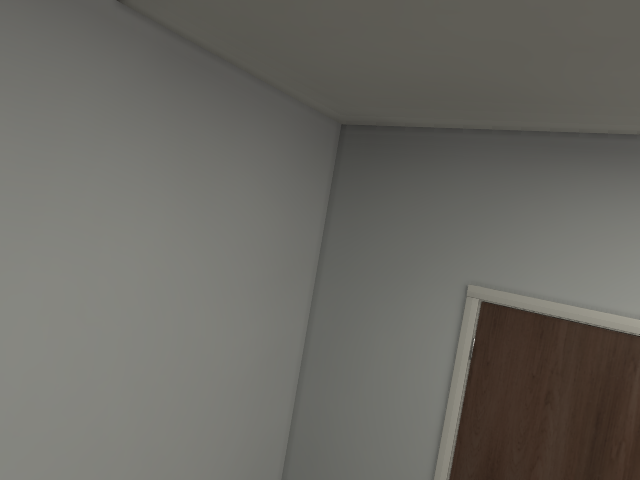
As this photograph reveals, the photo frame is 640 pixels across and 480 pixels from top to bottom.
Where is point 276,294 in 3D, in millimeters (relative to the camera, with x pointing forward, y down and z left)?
(2120, 244, 195)

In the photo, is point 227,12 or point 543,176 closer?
point 227,12

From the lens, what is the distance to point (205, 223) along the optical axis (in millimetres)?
1690

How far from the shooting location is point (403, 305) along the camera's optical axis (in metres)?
2.12

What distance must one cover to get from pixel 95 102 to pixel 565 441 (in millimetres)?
1950

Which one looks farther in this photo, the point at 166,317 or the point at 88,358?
the point at 166,317

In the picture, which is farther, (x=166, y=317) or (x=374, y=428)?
(x=374, y=428)

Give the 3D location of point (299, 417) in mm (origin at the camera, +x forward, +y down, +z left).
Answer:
(2375, 891, 103)

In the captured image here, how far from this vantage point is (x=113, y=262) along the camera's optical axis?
4.609 feet

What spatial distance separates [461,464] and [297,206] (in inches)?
50.89

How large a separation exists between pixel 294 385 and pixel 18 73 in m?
1.78

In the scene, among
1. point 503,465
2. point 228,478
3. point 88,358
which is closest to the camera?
point 88,358

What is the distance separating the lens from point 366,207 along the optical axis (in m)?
2.25

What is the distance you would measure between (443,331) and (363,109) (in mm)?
1002

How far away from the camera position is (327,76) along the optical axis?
1.63 metres

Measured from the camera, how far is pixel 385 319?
2.16 meters

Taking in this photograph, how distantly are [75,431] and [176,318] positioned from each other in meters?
0.45

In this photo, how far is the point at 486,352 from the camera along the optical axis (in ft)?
6.32

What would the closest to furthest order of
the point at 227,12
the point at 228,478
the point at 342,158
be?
1. the point at 227,12
2. the point at 228,478
3. the point at 342,158

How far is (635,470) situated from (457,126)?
56.28 inches

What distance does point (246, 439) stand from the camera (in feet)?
6.90

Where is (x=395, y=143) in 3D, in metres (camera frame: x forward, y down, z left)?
(2.191, -0.447, -0.350)

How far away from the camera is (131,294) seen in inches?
58.10
